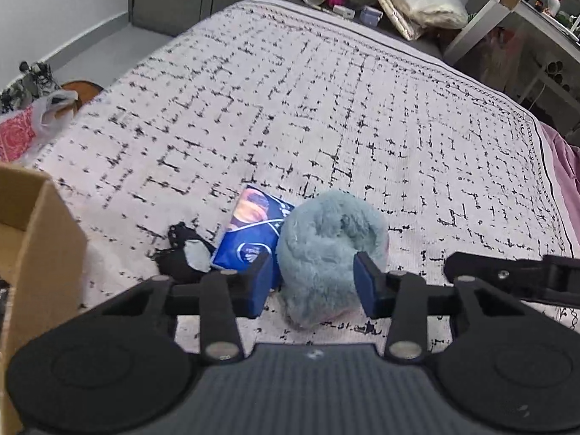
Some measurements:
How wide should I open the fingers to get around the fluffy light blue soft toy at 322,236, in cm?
Looks like 7.8cm.
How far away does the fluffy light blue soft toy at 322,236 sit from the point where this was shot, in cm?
21.1cm, roughly.
